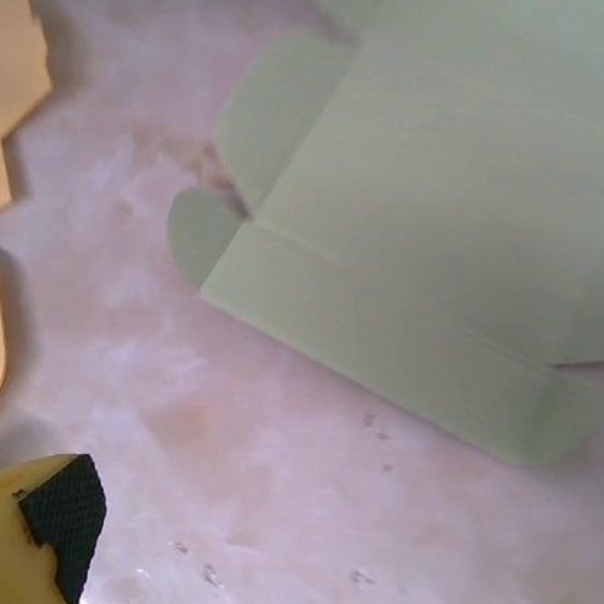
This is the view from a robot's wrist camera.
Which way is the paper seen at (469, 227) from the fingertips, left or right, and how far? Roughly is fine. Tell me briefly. Approximately 4 cm right.
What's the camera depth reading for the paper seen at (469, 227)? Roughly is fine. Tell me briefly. Depth: 24 cm.
